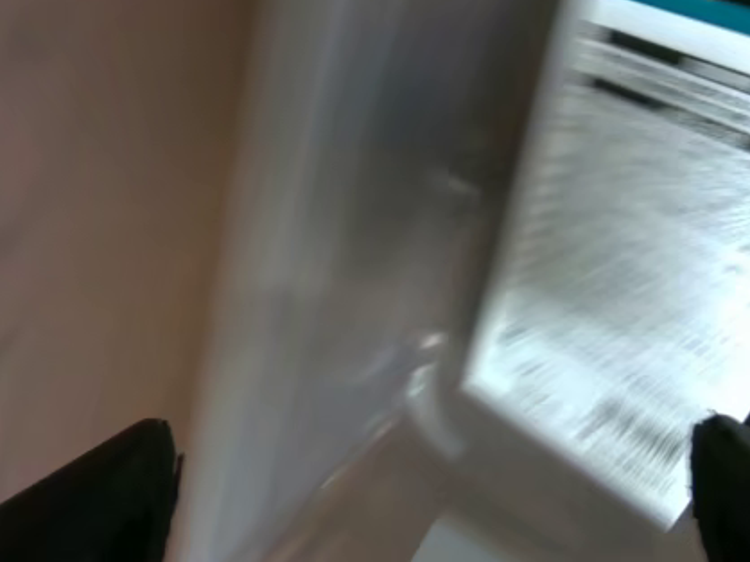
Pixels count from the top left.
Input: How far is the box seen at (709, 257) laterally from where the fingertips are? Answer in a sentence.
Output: Lining my fingers up with the box seen at (709, 257) takes a sideways move of 2.4 inches to the right.
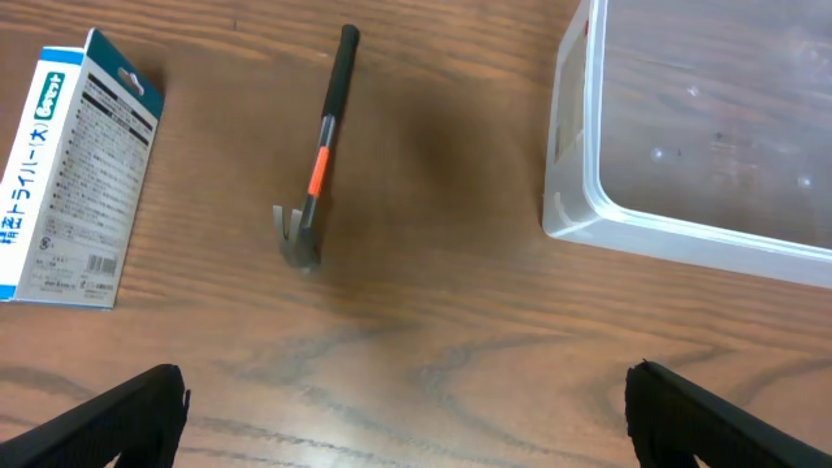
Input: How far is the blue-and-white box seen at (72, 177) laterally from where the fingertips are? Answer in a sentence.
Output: Lining my fingers up with the blue-and-white box seen at (72, 177) takes a sideways move of 7.2 inches to the left.
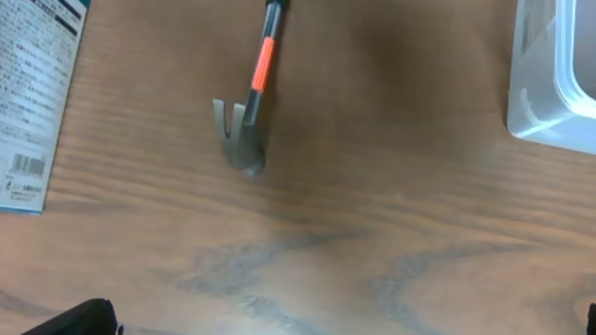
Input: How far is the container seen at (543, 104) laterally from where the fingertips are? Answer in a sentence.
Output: Lining my fingers up with the container seen at (543, 104) takes a sideways move of 3.5 inches to the right.
